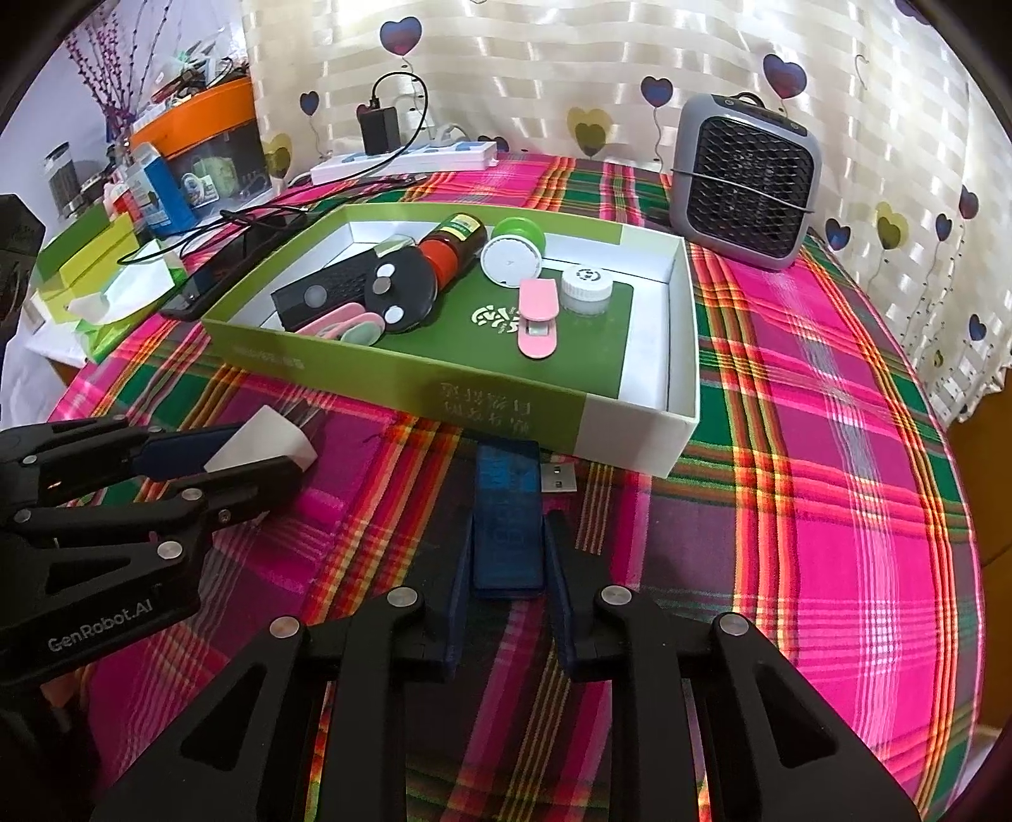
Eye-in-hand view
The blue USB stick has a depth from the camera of 119 mm.
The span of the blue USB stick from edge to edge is 21 mm.
